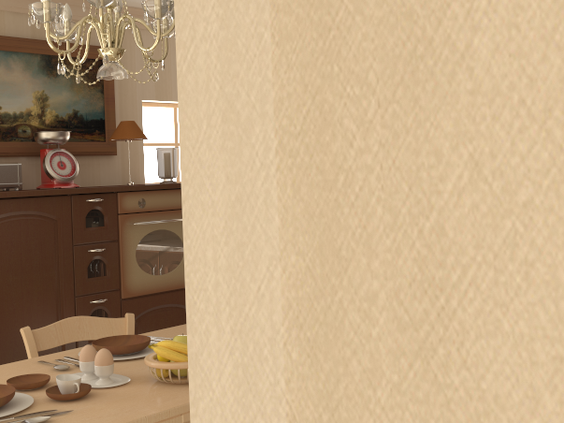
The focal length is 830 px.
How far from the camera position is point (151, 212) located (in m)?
4.87

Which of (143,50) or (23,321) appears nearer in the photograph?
(143,50)

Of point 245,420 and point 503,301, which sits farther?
point 245,420

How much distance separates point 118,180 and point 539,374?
5175mm

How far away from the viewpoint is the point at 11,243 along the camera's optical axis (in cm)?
419

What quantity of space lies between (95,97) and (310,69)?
5018 mm

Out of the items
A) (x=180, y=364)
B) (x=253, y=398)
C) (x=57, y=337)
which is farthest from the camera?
(x=57, y=337)

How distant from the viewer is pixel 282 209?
298 mm

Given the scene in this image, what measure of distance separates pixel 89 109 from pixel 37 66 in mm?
429

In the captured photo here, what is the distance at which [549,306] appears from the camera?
235 mm

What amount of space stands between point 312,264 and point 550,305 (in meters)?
0.09

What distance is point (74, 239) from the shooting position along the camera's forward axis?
4.47 meters

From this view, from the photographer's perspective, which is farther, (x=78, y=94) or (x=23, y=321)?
(x=78, y=94)

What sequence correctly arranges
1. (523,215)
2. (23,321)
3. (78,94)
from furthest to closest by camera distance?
(78,94) > (23,321) > (523,215)

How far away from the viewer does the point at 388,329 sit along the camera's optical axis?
0.27 m

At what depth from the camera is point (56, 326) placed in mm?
3300

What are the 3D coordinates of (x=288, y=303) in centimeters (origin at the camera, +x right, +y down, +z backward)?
(0, 3, -30)

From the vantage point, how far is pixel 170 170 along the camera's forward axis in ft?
16.6

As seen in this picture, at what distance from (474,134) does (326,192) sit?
2.3 inches

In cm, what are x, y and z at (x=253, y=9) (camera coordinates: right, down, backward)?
(-1, -7, -30)

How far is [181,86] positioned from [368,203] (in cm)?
10

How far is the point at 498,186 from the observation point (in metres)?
0.24

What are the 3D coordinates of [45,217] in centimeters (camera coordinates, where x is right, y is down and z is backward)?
(-124, 3, -434)
